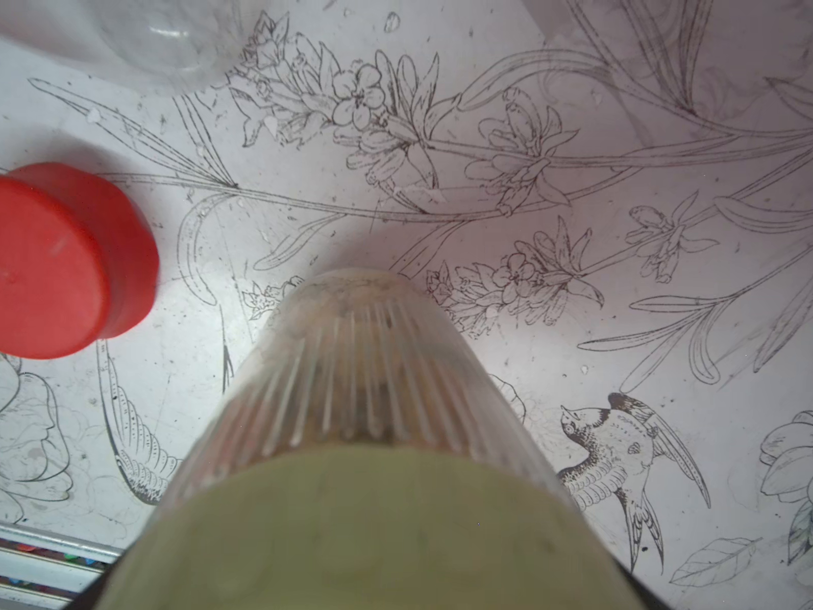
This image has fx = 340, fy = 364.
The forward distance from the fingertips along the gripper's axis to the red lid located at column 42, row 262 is 52 mm.
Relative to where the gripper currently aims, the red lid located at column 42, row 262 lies 116 mm to the left and 44 mm up.
